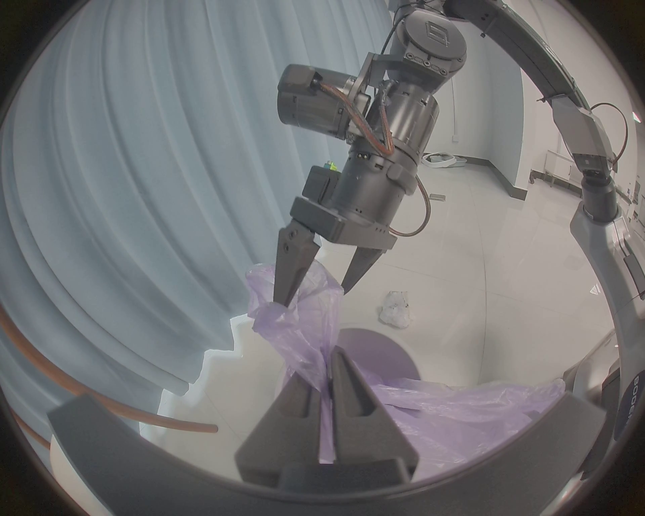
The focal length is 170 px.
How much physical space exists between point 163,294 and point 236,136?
0.46 m

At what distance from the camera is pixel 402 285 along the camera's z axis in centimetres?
61.7

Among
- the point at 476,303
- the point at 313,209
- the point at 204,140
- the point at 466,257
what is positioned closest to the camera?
the point at 313,209

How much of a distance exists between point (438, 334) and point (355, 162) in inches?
21.81

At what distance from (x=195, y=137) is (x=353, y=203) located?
562 millimetres

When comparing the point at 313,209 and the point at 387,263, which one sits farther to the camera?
the point at 387,263

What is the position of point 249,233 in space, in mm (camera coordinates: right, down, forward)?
(-259, -86, 585)

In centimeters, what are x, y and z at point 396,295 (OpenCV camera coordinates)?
(22.5, 11.3, 49.5)

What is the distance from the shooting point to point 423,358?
0.41 metres

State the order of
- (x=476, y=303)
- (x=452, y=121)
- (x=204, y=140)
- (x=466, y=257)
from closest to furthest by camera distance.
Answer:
(x=204, y=140) < (x=476, y=303) < (x=466, y=257) < (x=452, y=121)

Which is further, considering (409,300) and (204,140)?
(409,300)

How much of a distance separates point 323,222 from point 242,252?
551mm

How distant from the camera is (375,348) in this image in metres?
0.30

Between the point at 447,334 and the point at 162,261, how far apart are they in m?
0.83

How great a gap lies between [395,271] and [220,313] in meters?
0.69

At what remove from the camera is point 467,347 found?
1.256 ft

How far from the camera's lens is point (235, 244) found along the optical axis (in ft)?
1.75

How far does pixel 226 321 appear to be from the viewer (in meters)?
0.57

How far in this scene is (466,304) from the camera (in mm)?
481

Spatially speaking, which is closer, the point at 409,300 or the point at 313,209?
the point at 313,209

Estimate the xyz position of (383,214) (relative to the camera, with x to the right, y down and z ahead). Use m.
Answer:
(0.046, -0.034, 0.126)

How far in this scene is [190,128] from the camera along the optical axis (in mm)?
350

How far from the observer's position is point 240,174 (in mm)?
470
